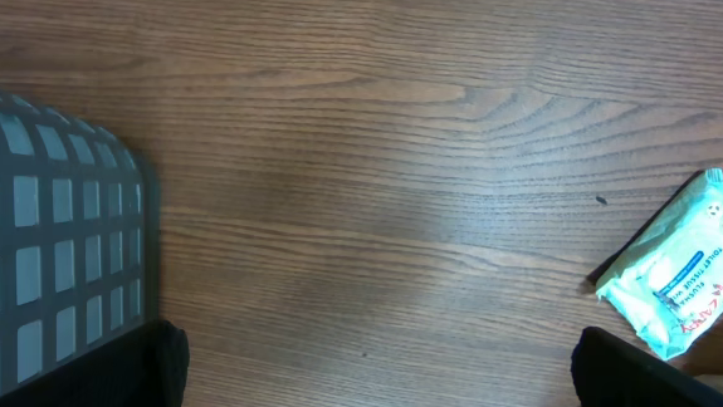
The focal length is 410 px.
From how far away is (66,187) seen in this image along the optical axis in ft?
0.738

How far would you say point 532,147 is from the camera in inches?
12.11

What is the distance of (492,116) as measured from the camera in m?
0.310

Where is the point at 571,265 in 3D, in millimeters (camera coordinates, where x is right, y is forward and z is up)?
(161, 307, -48)

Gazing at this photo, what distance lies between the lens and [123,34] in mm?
342

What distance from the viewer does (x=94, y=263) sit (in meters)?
0.249

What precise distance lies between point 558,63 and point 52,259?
350 millimetres

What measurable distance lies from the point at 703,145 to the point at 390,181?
9.32 inches

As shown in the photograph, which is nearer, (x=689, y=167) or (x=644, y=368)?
(x=644, y=368)

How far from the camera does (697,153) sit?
294 mm

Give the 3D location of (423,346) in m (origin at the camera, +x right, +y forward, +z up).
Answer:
(0.049, 0.321, -0.113)

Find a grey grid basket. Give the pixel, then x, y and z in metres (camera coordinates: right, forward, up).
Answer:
[48,250], at (-0.159, 0.211, -0.024)

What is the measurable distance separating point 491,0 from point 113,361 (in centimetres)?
33.1

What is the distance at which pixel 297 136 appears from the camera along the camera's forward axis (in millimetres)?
328

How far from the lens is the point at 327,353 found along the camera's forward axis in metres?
0.330

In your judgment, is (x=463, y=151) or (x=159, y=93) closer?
(x=463, y=151)

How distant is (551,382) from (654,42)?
27.1 centimetres

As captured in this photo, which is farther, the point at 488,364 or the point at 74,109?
the point at 74,109
